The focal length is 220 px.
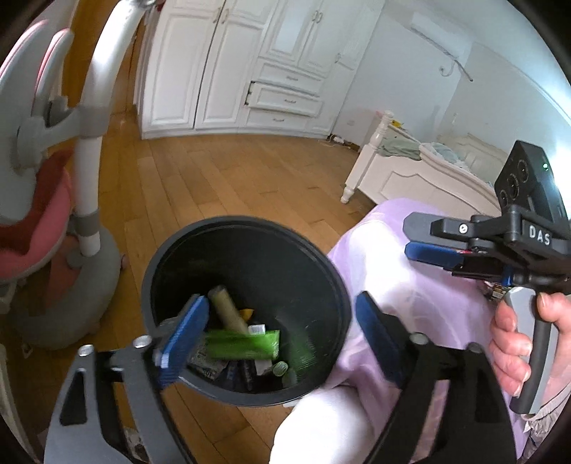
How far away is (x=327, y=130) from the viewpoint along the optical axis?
248.3 cm

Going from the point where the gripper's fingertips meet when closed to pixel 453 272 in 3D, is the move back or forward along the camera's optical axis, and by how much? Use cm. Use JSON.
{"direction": "forward", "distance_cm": 3.6}

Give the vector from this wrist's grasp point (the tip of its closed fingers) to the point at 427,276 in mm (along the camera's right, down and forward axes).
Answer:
(169, 10, 77)

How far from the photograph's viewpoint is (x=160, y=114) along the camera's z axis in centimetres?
128.4

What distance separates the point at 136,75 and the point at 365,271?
279.8 centimetres

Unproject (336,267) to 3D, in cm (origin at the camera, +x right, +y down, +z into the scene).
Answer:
(8.2, 4.3, 31.0)

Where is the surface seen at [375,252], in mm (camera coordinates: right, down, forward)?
(96, 15, 206)

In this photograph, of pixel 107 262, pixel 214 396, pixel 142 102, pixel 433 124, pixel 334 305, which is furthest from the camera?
pixel 433 124

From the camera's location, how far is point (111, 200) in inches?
32.77

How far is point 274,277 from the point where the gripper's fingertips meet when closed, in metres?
0.266

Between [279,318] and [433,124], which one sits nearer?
[279,318]

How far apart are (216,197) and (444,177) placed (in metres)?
1.218

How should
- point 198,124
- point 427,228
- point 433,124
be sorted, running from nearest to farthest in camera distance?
point 427,228
point 198,124
point 433,124

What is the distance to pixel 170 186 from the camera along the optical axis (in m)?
1.033

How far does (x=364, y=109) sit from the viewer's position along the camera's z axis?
2.296 metres

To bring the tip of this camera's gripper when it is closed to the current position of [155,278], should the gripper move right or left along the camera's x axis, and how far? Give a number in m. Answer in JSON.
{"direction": "left", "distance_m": 0.146}

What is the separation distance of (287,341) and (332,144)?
257.4 centimetres

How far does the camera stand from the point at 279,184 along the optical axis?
1.359m

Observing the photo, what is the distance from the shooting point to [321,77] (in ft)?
5.994

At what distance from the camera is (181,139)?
1472mm

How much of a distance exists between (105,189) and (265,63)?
1.559m

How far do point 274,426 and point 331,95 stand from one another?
2.781m

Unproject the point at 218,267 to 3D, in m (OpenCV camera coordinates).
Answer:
(-0.105, 0.051, 0.366)

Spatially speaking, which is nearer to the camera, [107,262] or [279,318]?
[279,318]

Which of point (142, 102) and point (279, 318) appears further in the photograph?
point (142, 102)

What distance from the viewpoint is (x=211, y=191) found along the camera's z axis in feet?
3.603

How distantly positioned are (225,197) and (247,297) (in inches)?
30.06
